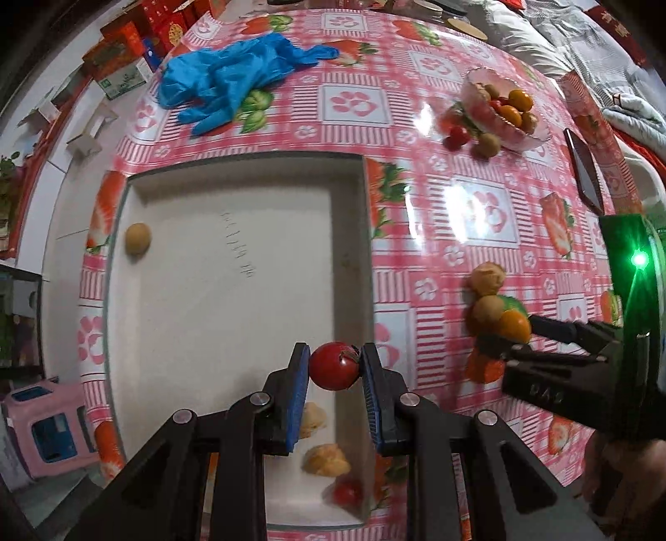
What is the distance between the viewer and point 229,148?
207 millimetres

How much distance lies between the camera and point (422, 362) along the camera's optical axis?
0.621 ft

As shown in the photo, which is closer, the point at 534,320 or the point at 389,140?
the point at 534,320

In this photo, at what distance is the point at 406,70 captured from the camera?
0.241m

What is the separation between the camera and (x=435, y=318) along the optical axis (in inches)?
7.69

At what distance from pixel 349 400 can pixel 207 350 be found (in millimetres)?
116

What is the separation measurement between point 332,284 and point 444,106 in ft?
0.834

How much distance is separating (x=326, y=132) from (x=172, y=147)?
0.166 m

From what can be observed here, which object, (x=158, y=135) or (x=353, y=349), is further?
(x=158, y=135)

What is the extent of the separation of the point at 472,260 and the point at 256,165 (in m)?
0.199

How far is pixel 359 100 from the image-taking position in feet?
0.739

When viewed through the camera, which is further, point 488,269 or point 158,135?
point 158,135

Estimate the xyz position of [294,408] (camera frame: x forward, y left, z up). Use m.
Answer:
(0.077, 0.014, -0.041)

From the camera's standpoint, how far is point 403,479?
6.80 inches

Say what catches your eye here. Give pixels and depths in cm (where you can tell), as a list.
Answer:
- clear glass bowl [520, 140]
- shallow white tray [233, 275]: 18.7 cm
- round tan longan [137, 238]: 16.6 cm

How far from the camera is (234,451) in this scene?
0.178 feet

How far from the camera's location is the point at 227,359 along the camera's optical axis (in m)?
0.177

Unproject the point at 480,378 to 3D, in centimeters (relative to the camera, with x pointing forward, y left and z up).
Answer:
(18.9, -12.7, -8.4)
